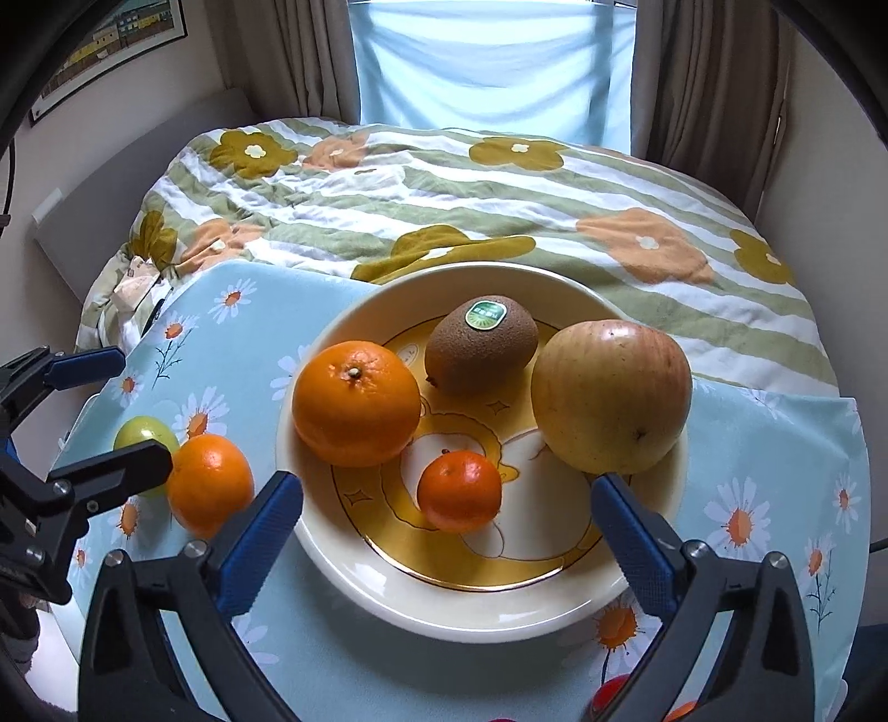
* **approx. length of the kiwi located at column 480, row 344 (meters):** 0.062
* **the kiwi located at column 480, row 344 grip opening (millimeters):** 44
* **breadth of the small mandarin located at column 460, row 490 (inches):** 1.4
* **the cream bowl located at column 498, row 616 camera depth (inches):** 4.2
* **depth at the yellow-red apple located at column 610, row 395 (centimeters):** 10.9
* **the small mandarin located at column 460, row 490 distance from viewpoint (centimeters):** 12.8
